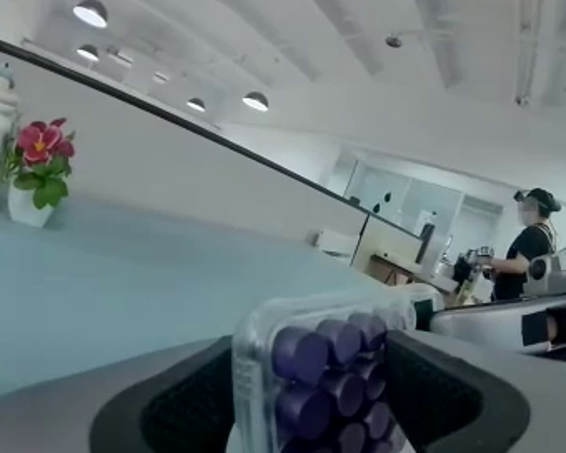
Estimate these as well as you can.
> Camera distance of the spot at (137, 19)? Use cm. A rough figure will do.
The spot at (137, 19) has a depth from the camera of 380 centimeters.
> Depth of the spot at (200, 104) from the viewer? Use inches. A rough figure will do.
From the viewpoint of this photo, the spot at (200, 104) is 226 inches away.
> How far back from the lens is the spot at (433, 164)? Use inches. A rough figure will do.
From the lens, the spot at (433, 164) is about 130 inches away.
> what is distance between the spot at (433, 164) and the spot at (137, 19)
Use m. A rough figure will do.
The actual distance between the spot at (433, 164) and the spot at (137, 19) is close to 6.16 meters.
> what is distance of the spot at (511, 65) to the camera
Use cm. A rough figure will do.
The spot at (511, 65) lies at roughly 206 centimeters from the camera.
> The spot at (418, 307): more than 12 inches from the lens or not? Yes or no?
no
